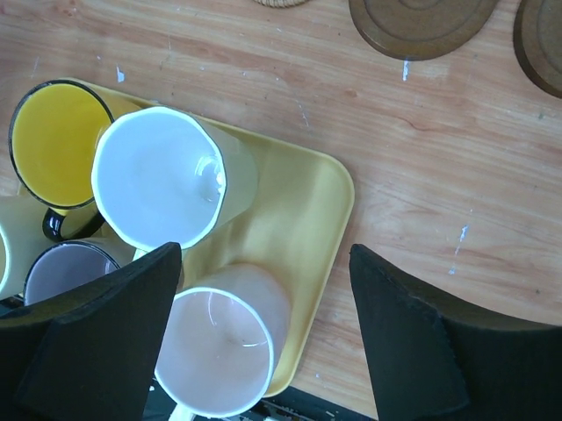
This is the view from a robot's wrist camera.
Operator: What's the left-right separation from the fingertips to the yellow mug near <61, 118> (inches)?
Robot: Left 6.1 inches
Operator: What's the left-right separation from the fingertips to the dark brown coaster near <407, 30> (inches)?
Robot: Right 4.1 inches
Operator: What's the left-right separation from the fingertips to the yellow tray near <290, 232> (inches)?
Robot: Right 0.6 inches
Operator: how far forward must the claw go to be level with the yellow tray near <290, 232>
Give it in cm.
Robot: 9.3 centimetres
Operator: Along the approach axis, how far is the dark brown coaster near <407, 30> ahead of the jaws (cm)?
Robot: 19.0 centimetres
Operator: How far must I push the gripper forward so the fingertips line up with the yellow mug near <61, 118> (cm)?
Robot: 13.2 centimetres
